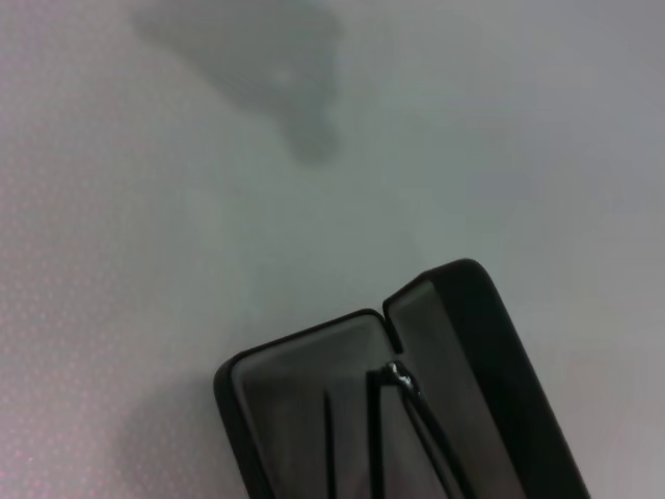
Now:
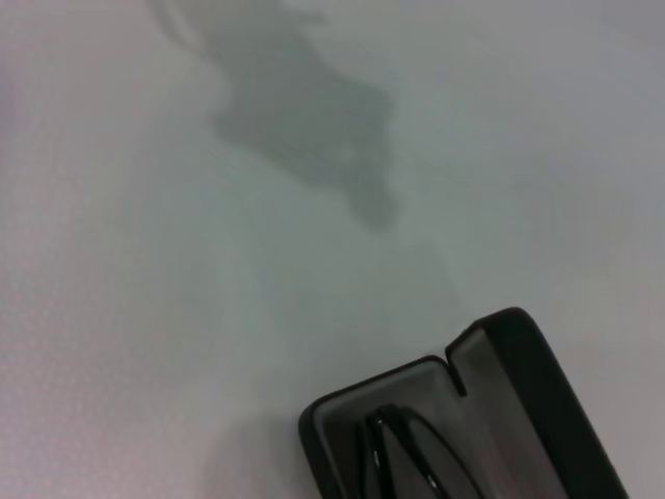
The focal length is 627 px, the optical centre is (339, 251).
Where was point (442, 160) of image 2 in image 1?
[381, 134]
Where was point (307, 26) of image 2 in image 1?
out of view
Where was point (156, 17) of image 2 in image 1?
out of view
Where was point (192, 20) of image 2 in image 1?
out of view
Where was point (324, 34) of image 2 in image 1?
out of view
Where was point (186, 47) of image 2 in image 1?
out of view
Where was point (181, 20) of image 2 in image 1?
out of view
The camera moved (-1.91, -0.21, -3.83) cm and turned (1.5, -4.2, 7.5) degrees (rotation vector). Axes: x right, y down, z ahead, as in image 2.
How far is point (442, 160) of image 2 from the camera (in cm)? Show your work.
In image 1: (381, 134)
Lens distortion: small
Corrected for the turn = (381, 134) rotated by (-1.5, 4.2, -7.5) degrees = (412, 143)
Disparity in x = 412 - 442 = -30 px
Pixels from centre = 412 - 339 = 73 px
Depth = (focal length * move right - pixels from centre * move ahead) / disparity = (627 * (-1.91) - 73 * (-3.83)) / (-30) = (-1197.57 - (-279.59)) / (-30) = -917.98 / (-30) = 30.6 cm
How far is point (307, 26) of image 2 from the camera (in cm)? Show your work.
In image 1: out of view, so can't triangulate
Depth by eye ≈ 31.9 cm
